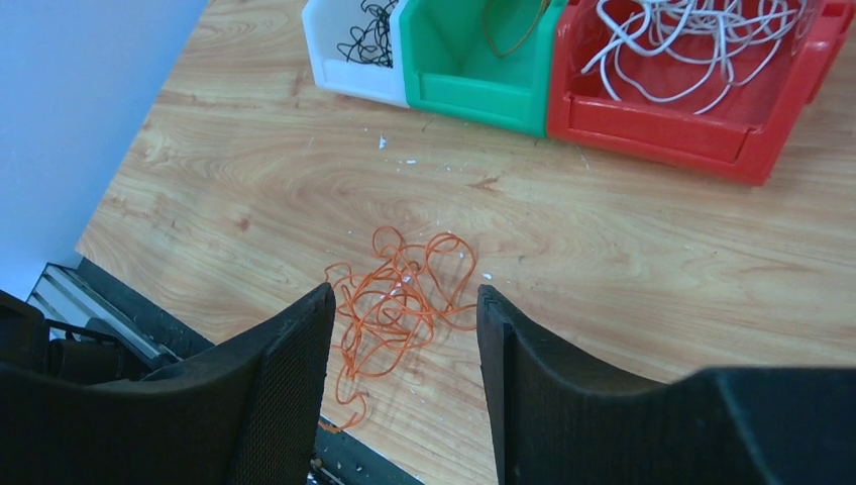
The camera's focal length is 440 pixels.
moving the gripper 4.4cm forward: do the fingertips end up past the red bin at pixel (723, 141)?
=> no
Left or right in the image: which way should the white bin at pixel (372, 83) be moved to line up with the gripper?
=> right
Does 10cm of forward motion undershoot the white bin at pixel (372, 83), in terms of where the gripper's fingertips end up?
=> yes
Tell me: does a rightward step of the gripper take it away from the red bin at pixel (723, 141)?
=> no
